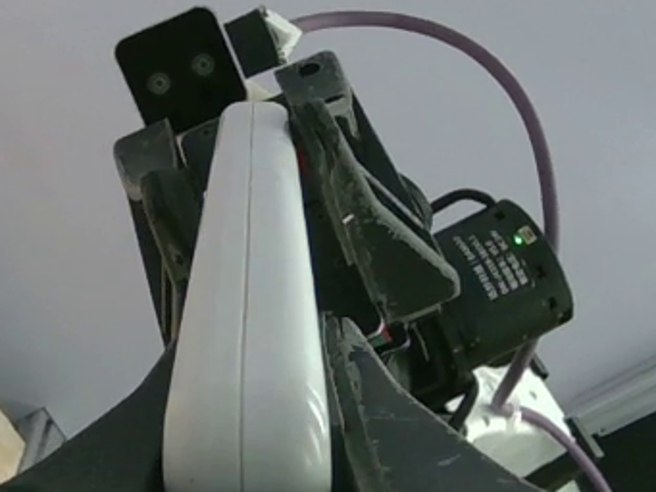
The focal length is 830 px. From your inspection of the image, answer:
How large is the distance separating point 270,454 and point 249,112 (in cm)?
11.2

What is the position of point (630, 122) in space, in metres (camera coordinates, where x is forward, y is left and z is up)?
(0.844, -0.298, 0.124)

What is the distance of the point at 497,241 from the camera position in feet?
1.089

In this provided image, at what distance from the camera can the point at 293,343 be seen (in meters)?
0.097

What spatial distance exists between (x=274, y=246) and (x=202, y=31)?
0.205 metres

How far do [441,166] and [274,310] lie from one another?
0.738 metres

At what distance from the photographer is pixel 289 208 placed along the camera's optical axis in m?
0.135

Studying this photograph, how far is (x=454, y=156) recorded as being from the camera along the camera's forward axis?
82.5 cm

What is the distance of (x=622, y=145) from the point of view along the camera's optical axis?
0.850 m

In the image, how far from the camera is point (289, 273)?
113 mm

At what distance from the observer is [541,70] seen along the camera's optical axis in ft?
2.663

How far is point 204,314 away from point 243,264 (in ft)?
0.046

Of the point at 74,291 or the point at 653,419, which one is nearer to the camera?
the point at 74,291

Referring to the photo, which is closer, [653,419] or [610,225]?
[610,225]

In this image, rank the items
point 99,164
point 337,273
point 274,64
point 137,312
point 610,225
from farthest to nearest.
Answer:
point 610,225
point 137,312
point 99,164
point 274,64
point 337,273

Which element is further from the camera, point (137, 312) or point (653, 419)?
point (653, 419)

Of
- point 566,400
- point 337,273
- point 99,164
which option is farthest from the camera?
point 566,400

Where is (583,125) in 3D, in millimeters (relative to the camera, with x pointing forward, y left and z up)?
(837, -251, 119)

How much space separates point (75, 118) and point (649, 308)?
626 millimetres

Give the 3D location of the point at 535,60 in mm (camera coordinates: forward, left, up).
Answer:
(808, -197, 178)

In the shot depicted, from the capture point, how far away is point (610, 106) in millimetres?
836

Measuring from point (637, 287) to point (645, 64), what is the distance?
0.235 meters

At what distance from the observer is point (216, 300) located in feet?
0.345
